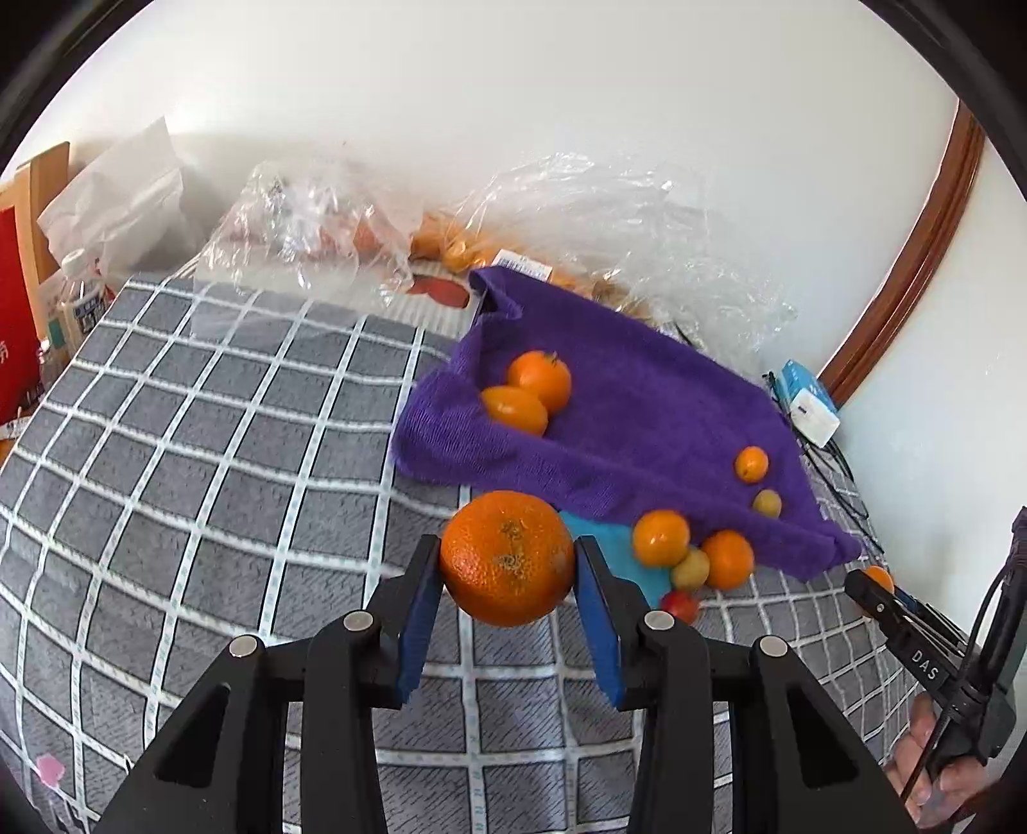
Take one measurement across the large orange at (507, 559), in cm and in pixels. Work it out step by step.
Actual size ≈ 4.0 cm
Edge pixels: (507, 491), (507, 627)
Size in the image = 627 - 491 = 136 px
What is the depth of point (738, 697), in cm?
6.1
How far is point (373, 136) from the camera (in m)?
0.333
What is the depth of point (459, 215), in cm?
35.2
